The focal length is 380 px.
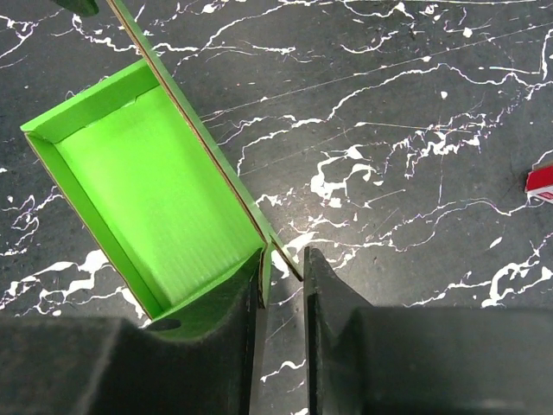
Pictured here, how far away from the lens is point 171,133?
22.8 centimetres

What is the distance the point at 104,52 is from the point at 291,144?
129 mm

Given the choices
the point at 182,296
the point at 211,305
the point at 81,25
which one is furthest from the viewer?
the point at 81,25

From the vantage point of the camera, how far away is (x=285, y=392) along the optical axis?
21.9 cm

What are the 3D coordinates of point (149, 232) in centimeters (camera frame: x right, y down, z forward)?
(-7.3, 1.4, 22.3)

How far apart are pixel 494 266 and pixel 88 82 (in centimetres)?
27.9

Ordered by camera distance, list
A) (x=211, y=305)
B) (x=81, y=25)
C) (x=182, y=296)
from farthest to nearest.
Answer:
(x=81, y=25), (x=182, y=296), (x=211, y=305)

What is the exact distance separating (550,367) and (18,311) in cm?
26.0

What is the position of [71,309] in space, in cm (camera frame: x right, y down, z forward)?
(-11.7, 5.9, 22.2)

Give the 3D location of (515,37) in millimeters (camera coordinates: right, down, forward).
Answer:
(165, -118, 246)

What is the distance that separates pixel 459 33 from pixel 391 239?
0.149 metres

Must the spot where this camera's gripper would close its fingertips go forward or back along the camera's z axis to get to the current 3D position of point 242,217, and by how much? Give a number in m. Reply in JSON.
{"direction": "forward", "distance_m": 0.075}

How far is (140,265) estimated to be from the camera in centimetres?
22.1

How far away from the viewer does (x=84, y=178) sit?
0.738 feet

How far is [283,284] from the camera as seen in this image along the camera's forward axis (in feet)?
0.740

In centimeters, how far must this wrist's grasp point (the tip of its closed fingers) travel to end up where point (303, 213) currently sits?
8.4

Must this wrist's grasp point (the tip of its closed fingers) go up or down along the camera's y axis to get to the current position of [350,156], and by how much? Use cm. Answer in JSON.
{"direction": "up", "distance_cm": 5.2}

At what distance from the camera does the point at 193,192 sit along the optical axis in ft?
0.740

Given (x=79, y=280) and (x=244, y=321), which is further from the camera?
(x=79, y=280)

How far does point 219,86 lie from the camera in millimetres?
238

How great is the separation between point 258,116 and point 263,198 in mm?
52

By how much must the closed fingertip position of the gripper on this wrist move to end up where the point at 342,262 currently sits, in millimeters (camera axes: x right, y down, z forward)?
(37, 15, 78)

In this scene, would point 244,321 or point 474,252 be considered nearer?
point 244,321

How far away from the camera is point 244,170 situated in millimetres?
233

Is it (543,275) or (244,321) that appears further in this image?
(543,275)

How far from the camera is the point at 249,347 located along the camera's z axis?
0.105 m

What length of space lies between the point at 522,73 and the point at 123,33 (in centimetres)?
26.3
